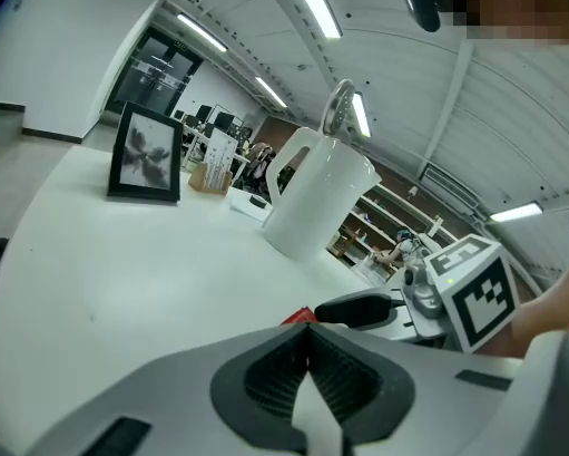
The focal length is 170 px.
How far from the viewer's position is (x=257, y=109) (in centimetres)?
523.1

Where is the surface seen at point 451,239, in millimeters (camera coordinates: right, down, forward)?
(3582, 164, 2621)

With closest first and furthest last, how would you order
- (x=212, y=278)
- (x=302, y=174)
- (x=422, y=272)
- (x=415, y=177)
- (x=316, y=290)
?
1. (x=422, y=272)
2. (x=212, y=278)
3. (x=316, y=290)
4. (x=302, y=174)
5. (x=415, y=177)

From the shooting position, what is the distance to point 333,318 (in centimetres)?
18.7

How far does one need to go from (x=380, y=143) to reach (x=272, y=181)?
170.16 inches

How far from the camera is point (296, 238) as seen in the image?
31.8 centimetres

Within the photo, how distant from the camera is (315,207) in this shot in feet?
0.99

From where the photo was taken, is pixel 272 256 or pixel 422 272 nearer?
pixel 422 272

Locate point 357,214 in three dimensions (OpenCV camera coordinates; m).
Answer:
(1.708, -0.335, 3.717)

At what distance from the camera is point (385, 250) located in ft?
11.33

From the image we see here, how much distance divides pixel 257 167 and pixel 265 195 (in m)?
1.30

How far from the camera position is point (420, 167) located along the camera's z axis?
9.471 feet

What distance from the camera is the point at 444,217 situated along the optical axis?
289.6 centimetres

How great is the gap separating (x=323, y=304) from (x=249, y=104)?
6683 mm

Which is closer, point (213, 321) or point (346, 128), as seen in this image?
point (213, 321)

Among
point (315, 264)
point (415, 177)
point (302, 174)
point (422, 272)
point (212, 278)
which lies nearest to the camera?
point (422, 272)

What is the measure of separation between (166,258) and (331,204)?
0.855 feet

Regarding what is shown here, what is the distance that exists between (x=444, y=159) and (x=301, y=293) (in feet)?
12.70

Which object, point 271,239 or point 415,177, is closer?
point 271,239

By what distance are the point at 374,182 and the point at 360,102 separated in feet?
9.24

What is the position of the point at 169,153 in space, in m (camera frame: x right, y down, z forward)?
(-0.200, -0.131, 0.260)

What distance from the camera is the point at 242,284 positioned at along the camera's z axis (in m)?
0.19

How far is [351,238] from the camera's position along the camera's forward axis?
11.849 feet
